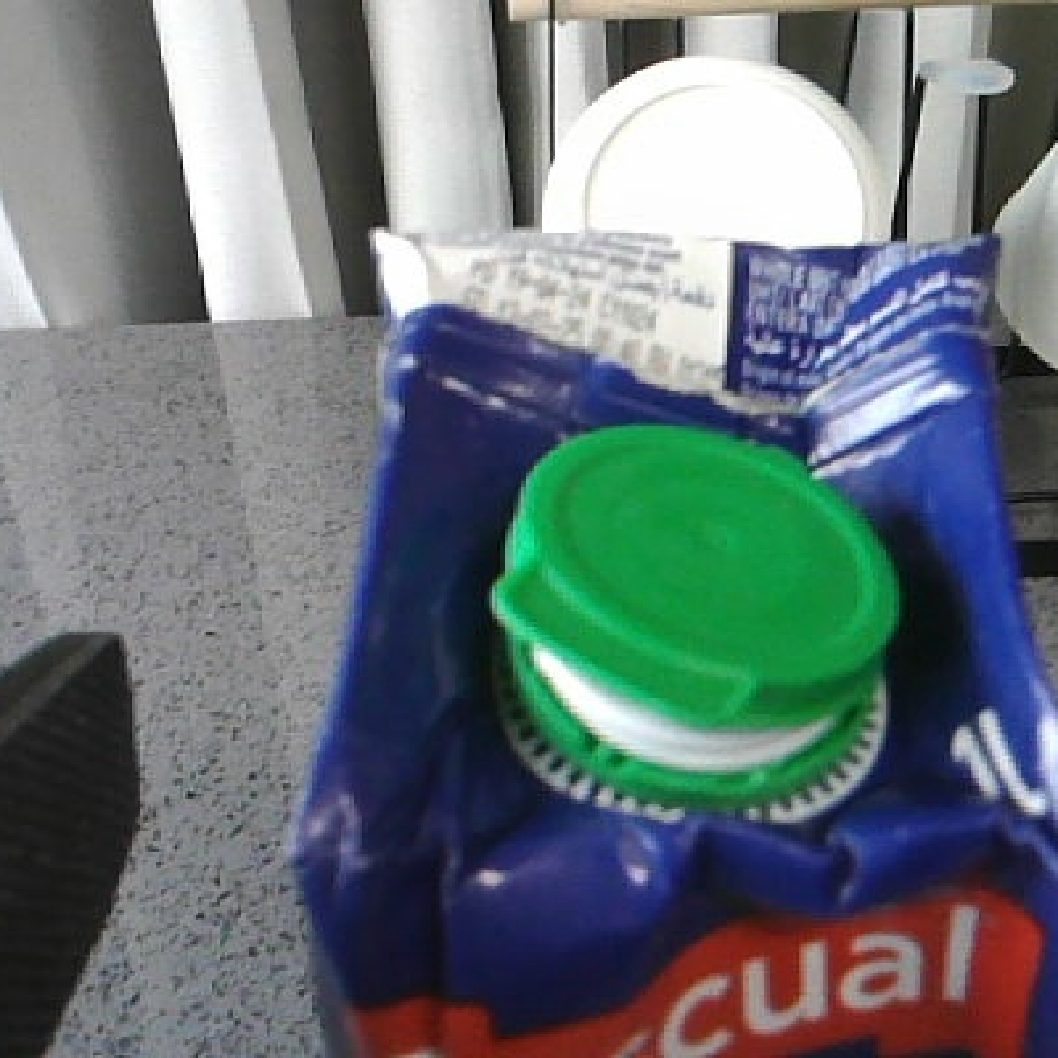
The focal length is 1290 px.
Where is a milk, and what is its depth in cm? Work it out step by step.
Position in the image: (696, 850)
Edge pixels: (345, 645), (1035, 645)
Apparent span = 1035 - 345 = 690 px
True span ≈ 5.2 cm
Depth = focal length × true span / apparent span = 1290 × 5.2 / 690 = 9.7 cm
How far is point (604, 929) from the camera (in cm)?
9.0
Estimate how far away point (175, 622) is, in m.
0.394
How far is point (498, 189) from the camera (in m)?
0.551
